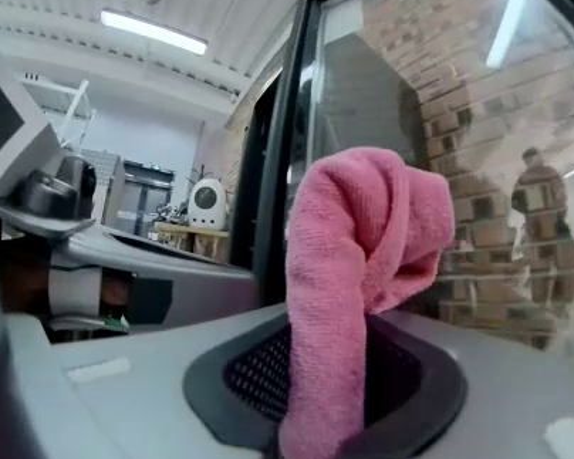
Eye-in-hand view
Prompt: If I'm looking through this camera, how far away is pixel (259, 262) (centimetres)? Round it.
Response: 21 centimetres

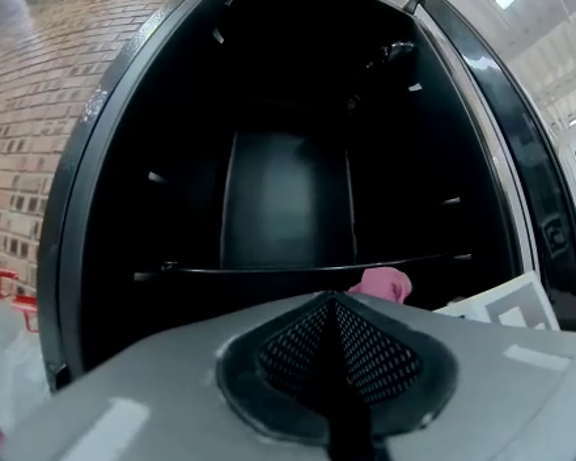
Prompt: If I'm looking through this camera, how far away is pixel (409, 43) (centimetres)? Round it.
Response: 20 centimetres

